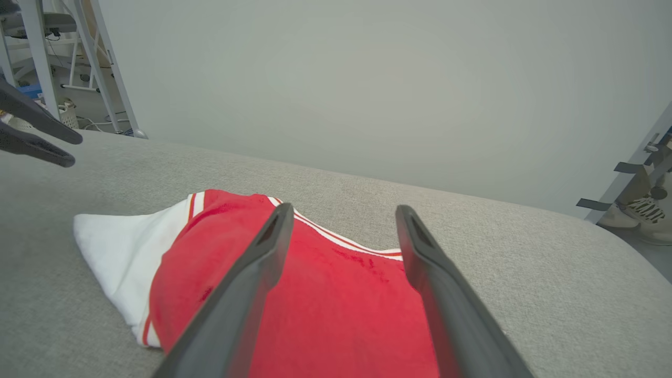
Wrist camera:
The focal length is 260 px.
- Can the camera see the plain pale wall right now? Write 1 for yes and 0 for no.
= 1
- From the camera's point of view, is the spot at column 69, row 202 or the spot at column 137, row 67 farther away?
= spot at column 137, row 67
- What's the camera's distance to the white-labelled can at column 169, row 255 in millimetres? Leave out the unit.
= Not in the image.
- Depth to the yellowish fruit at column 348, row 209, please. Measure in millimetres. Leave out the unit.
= Not in this picture.
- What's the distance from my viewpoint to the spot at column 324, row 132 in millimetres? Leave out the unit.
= 597
